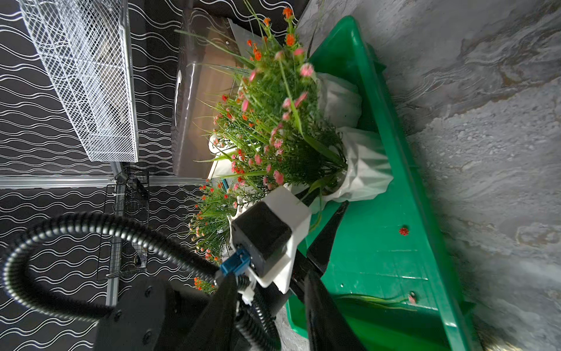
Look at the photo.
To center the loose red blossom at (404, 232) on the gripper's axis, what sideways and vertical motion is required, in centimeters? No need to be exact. It's 15 centimeters to the right and 7 centimeters down.
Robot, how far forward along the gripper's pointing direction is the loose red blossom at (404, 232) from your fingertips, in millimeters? About 115 millimeters along the axis.
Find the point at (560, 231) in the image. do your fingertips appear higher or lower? In the image, the fingertips appear lower than the point at (560, 231).
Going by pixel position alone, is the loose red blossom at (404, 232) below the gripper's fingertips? No.
